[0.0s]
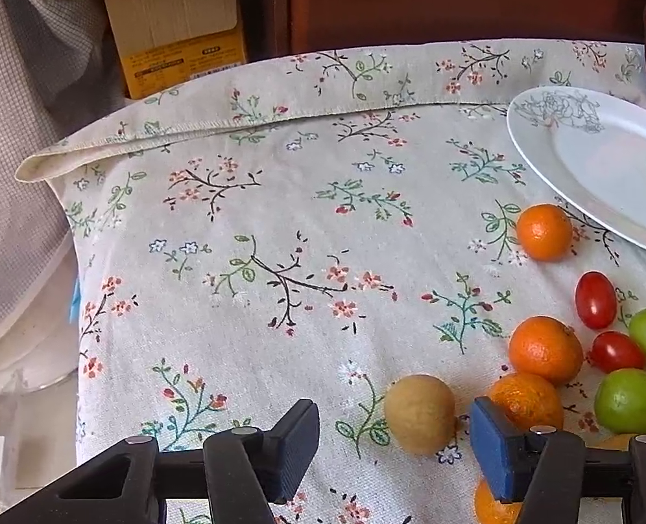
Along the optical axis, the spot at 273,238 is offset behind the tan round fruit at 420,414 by 8.3cm.
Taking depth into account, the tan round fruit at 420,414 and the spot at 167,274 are 14.0cm apart.
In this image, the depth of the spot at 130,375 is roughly 19.7cm.
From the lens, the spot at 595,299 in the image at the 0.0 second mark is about 19.6cm away.
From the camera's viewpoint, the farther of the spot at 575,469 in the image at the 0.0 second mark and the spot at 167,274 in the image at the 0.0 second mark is the spot at 167,274 in the image at the 0.0 second mark.
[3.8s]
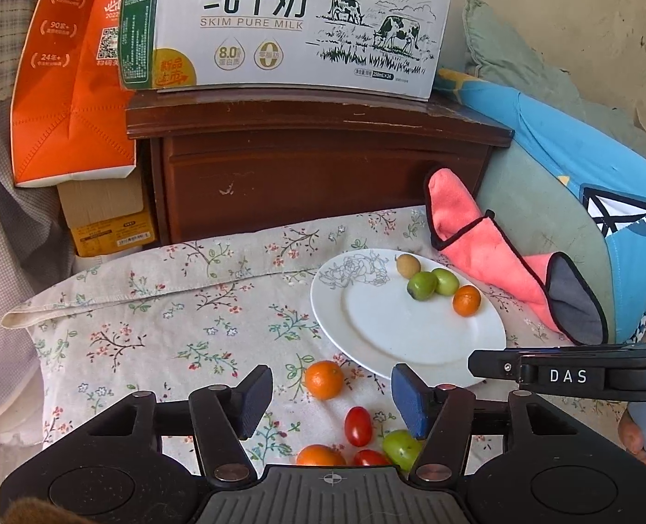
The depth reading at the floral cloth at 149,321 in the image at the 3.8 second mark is 28.4cm.
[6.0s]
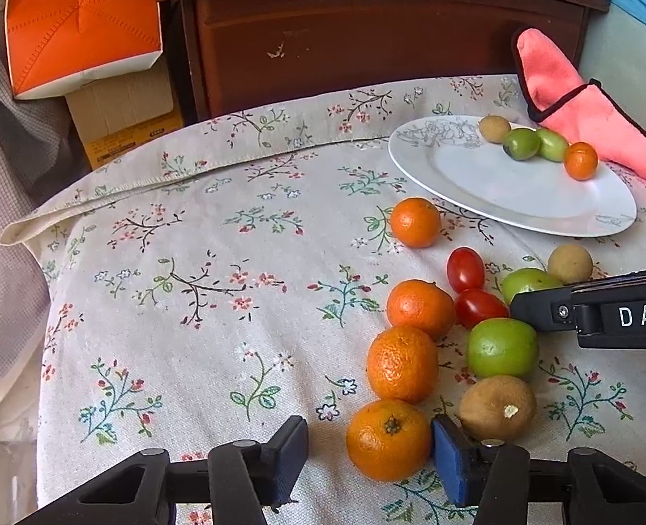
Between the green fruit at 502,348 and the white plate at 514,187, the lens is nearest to the green fruit.
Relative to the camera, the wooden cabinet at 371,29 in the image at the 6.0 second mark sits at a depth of 34.6cm.
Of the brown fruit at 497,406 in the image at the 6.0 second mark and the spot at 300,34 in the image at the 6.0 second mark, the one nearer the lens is the brown fruit at 497,406 in the image at the 6.0 second mark.
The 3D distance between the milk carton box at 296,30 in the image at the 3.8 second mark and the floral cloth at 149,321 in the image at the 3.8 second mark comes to 32.6cm.
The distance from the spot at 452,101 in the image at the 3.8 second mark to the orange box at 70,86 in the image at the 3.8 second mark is 56.9cm.
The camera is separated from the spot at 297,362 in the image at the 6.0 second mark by 19.0cm.
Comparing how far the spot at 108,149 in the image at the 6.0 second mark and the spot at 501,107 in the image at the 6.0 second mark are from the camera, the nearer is the spot at 501,107 in the image at the 6.0 second mark.
